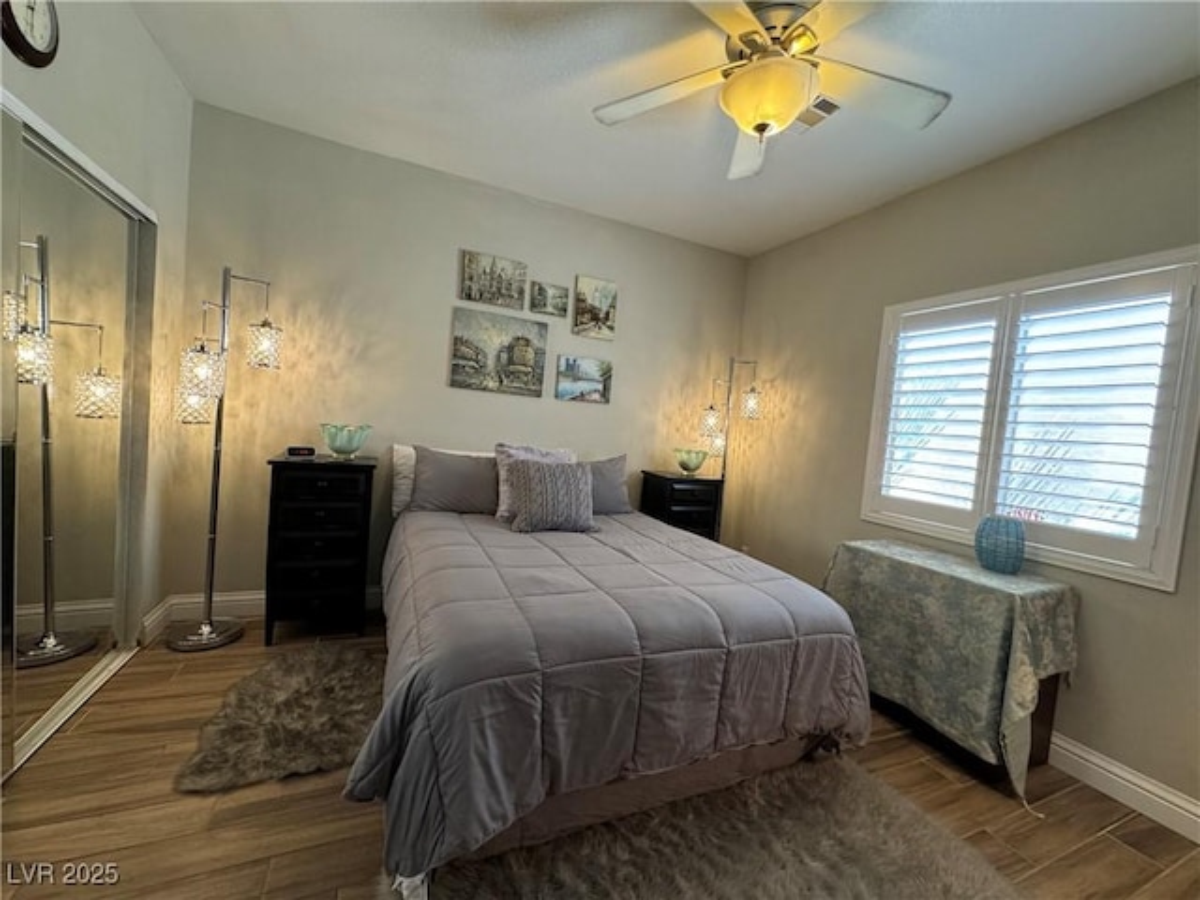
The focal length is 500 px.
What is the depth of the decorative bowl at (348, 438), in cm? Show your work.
Endpoints: (320, 429), (370, 429)
Physical size ≈ 27.7 cm
Size in pixels = 370 - 320 = 50 px
Depth = focal length · physical size / size in pixels = 500 · 27.7 / 50 = 277.0 cm
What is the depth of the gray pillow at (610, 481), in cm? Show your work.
Endpoints: (607, 457), (614, 514)
Physical size ≈ 35.9 cm
Size in pixels = √((614 - 607)² + (514 - 457)²) = 57 px
Depth = focal length · physical size / size in pixels = 500 · 35.9 / 57 = 314.9 cm
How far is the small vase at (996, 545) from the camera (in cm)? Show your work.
Endpoints: (999, 514), (999, 574)
Physical size ≈ 26.0 cm
Size in pixels = 574 - 514 = 60 px
Depth = focal length · physical size / size in pixels = 500 · 26.0 / 60 = 216.7 cm
